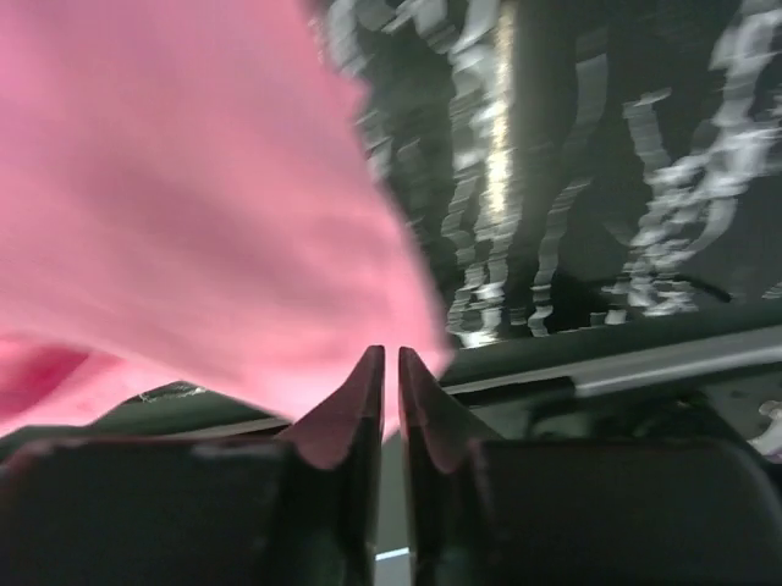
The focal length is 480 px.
the pink cloth at (199, 232) along-axis offset from fingertips:
6.0 cm
the pink cloth at (199, 232) left or right of hand:
Left
